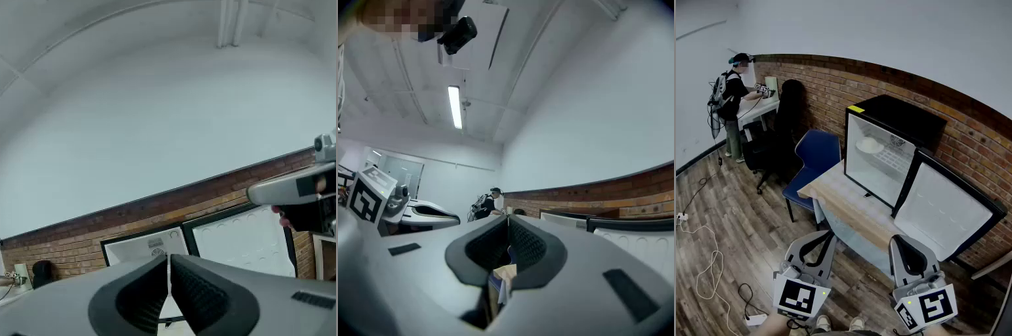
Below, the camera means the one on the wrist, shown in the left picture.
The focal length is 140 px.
In this picture, how far from the camera is the spot at (69,216)? [m] Return JSON.
=> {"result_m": 0.908}
Judging by depth only, is the spot at (194,119) nearer to the viewer than the spot at (78,119)? Return JSON.
=> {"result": true}
how far is it the spot at (69,216) to the spot at (78,119)
[m] Return JSON.
=> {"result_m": 0.877}
I'm trying to tell which is farther from the camera, the spot at (196,112) or the spot at (194,175). Return JSON.
=> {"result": "spot at (196,112)"}
